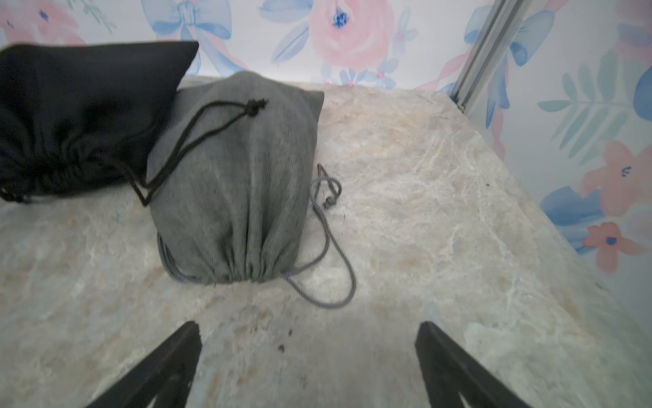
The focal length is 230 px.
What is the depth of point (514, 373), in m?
0.163
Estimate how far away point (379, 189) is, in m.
0.267
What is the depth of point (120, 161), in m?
0.197
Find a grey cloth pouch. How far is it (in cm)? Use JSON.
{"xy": [229, 200], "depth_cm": 15.9}
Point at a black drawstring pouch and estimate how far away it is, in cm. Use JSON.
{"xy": [87, 99], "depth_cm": 18.5}
